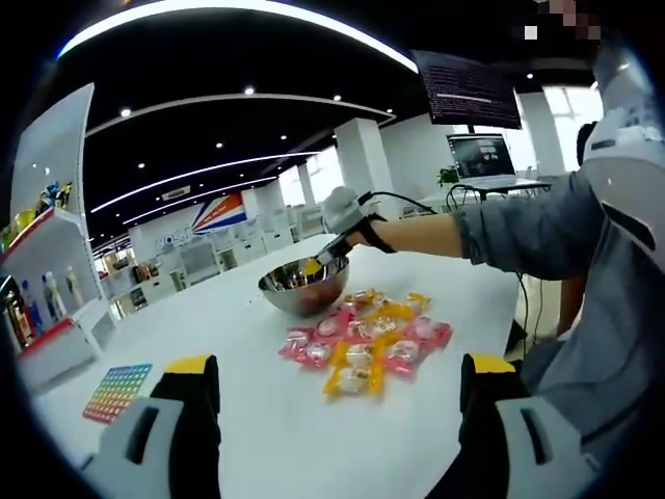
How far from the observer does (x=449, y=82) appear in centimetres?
63.0

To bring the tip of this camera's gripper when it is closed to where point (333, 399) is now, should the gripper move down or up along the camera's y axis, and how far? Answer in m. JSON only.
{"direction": "down", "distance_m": 0.127}

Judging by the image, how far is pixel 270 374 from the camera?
11.31 inches

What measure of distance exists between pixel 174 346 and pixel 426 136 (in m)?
5.464

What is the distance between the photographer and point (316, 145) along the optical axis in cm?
530.1

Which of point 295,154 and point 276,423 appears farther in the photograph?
point 295,154

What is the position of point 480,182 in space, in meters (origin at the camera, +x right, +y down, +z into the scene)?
(0.594, -0.303, 0.757)

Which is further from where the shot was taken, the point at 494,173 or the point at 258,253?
the point at 258,253

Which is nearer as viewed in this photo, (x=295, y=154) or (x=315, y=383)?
(x=315, y=383)

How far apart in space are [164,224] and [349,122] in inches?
270.66

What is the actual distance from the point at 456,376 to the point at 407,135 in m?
5.570

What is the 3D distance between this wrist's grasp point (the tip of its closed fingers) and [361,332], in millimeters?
225

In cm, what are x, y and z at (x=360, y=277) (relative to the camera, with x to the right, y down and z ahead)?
(5.3, 6.3, 59.5)

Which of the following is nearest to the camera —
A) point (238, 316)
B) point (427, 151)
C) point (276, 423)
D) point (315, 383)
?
point (276, 423)

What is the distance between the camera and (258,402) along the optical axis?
9.07 inches

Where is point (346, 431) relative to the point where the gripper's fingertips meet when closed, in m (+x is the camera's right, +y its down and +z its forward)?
(0.009, 0.137, 0.051)

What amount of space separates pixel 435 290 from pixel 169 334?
703mm

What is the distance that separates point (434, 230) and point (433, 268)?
0.223 m

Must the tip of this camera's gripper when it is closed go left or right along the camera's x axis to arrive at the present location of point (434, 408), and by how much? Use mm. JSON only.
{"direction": "right", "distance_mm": 104}

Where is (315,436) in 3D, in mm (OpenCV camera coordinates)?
(-27, 196, 175)

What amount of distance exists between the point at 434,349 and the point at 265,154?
598.9 centimetres

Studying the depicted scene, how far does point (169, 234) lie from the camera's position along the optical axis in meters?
6.012

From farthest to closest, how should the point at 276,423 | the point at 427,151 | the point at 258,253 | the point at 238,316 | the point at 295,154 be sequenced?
the point at 295,154, the point at 427,151, the point at 258,253, the point at 238,316, the point at 276,423

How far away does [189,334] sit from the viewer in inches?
17.55

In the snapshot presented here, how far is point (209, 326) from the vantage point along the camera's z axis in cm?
47.5

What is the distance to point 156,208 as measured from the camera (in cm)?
493.7

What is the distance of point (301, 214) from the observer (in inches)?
114.47
